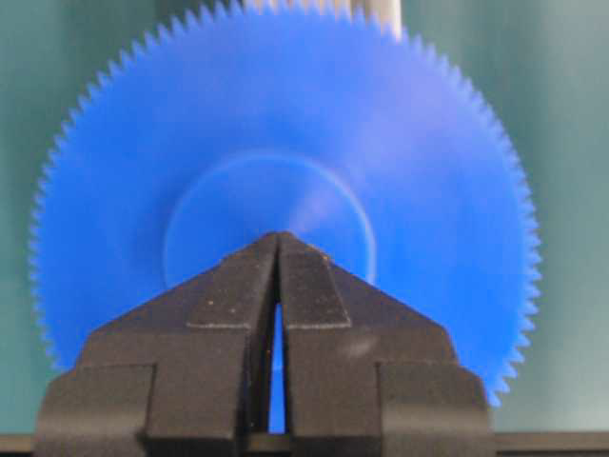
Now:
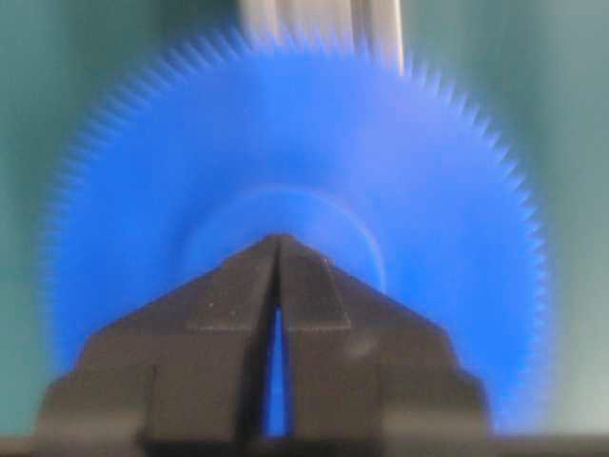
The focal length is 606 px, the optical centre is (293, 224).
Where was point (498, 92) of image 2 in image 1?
[490, 83]
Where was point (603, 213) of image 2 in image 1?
[595, 206]
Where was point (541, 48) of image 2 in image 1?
[533, 41]
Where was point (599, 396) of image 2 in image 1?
[594, 396]
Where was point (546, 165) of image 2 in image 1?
[538, 155]
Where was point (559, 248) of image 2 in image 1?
[552, 240]
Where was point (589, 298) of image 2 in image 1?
[582, 292]
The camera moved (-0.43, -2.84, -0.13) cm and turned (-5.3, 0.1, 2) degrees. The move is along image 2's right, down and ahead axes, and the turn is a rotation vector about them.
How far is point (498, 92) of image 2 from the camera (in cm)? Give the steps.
Same point in image 1: (490, 83)
Lens distortion: small
Corrected for the turn = (490, 83) rotated by (5.3, -0.1, -2) degrees = (488, 15)
Shift in y = 15 − 92 = -77 px
Pixels from centre = 15 − 224 = -209 px
Depth = (focal length × move down − pixels from centre × move ahead) ÷ shift = (606 × (-2.84) − (-209) × (-0.13)) ÷ (-77) = (-1721.04 − 27.17) ÷ (-77) = -1748.21 ÷ (-77) = 22.7 cm
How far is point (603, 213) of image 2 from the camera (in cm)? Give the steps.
Same point in image 1: (595, 206)
Lens distortion: small
Corrected for the turn = (595, 206) rotated by (5.3, -0.1, -2) degrees = (594, 139)
Shift in y = 139 − 213 = -74 px
Pixels from centre = 139 − 224 = -85 px
Depth = (focal length × move down − pixels from centre × move ahead) ÷ shift = (606 × (-2.84) − (-85) × (-0.13)) ÷ (-74) = (-1721.04 − 11.05) ÷ (-74) = -1732.09 ÷ (-74) = 23.4 cm
